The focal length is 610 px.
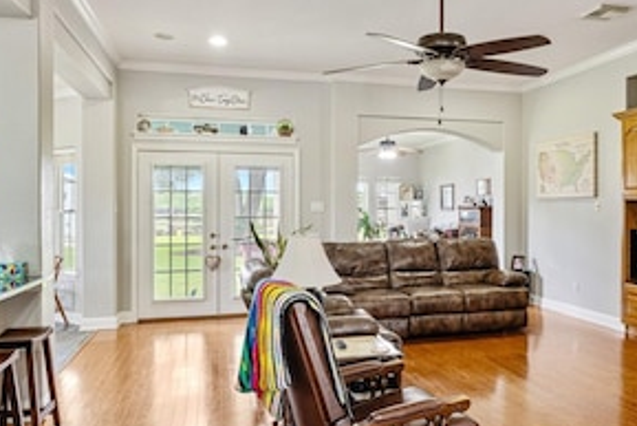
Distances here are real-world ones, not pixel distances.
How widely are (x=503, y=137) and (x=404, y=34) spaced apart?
9.87 feet

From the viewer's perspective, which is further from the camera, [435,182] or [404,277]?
[435,182]

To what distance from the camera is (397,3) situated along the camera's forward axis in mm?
5073

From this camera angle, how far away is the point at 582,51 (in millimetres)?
6426

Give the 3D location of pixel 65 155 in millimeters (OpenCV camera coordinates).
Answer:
(-2931, -672, 7742)

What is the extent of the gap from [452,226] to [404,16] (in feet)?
24.2

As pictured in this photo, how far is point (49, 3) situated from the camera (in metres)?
4.32

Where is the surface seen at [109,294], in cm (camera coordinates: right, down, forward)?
(-228, 92, 723)

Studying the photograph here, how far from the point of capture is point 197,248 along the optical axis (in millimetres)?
7703

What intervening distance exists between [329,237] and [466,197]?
191 inches

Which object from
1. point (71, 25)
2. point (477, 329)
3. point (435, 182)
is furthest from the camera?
point (435, 182)

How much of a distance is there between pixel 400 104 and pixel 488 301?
3.05 metres

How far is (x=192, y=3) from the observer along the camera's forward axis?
5.28 metres

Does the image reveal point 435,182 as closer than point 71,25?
No

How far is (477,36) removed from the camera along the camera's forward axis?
5838mm

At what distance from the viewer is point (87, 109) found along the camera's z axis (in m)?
7.27

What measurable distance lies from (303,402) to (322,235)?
17.5 feet

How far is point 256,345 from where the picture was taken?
2.87 m

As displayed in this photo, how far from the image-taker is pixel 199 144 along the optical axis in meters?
7.64

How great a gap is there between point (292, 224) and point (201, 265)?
1.20m

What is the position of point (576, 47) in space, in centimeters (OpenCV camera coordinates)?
(277, -177, 627)

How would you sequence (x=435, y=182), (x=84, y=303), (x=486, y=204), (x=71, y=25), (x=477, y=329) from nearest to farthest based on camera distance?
(x=71, y=25), (x=477, y=329), (x=84, y=303), (x=486, y=204), (x=435, y=182)
